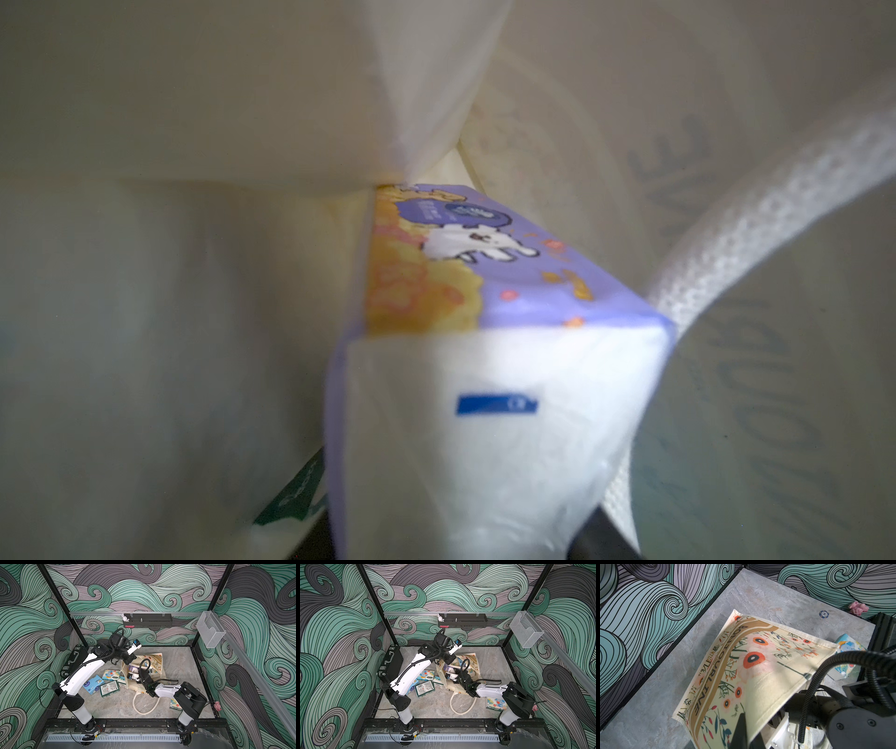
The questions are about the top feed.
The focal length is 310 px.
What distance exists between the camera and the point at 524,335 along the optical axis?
50mm

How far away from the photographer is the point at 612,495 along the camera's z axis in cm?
7.0

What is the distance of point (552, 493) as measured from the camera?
5.8 centimetres

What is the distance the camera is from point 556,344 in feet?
0.169

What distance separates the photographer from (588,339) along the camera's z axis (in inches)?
2.06
